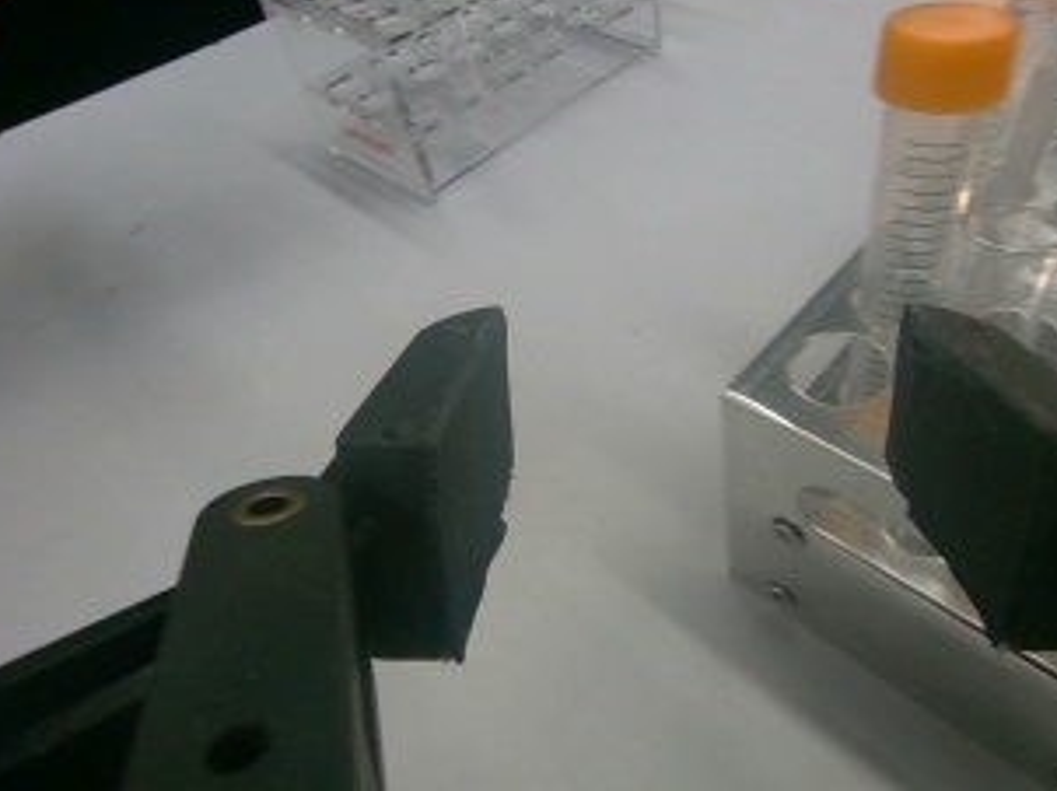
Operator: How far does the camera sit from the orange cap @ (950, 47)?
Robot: 11.3 centimetres
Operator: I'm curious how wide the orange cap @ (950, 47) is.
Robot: 2.0 centimetres
